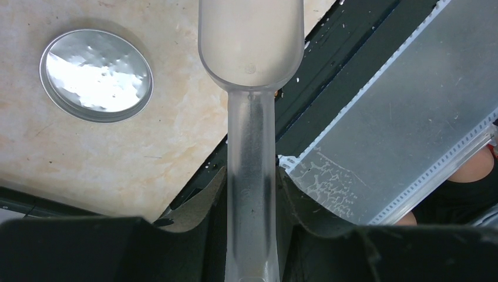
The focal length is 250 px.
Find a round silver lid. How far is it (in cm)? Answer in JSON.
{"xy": [96, 73], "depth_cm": 22.3}
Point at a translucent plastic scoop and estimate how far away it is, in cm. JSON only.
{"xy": [251, 29], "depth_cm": 10.4}
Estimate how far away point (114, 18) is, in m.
0.208
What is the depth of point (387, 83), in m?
0.365
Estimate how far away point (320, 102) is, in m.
0.336
